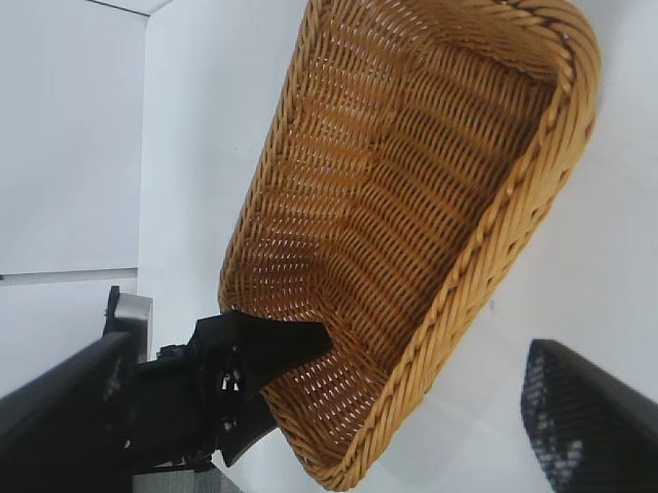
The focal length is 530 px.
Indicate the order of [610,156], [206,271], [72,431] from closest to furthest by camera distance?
[72,431]
[610,156]
[206,271]

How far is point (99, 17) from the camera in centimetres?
73.3

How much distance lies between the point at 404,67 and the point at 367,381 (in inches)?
8.58

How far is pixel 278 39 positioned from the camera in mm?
497

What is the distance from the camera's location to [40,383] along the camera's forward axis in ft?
0.303

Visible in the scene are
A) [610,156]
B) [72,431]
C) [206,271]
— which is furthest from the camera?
[206,271]

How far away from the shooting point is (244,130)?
541 millimetres

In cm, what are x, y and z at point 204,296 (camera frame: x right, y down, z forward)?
(-14.7, 7.1, 60.6)

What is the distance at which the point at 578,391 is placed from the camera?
99 millimetres

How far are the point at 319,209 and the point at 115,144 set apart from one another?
0.501 m

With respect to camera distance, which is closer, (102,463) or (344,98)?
(102,463)

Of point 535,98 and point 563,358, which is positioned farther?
point 535,98

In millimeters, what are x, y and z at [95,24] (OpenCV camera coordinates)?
(-326, -289, 730)

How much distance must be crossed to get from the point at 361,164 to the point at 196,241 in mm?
302

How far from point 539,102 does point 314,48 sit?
0.459 feet

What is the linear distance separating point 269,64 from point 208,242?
0.211 meters

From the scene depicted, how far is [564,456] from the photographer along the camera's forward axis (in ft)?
0.341

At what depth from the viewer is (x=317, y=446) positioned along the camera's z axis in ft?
1.024

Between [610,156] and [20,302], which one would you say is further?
[20,302]

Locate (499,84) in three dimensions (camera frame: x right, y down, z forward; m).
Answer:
(0.099, -0.089, 0.314)

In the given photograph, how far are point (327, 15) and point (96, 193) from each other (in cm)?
55.5

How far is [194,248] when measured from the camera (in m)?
0.623

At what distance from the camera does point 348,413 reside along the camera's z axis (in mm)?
339
